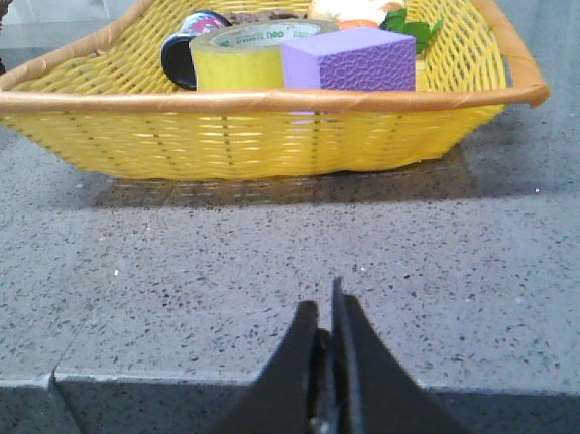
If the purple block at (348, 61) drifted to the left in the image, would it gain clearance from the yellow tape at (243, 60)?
no

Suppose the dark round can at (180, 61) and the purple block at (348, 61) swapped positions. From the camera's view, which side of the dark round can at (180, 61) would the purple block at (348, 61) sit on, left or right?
left

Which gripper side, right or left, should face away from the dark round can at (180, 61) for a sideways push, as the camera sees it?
right

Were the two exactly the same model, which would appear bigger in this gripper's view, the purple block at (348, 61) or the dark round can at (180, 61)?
the purple block

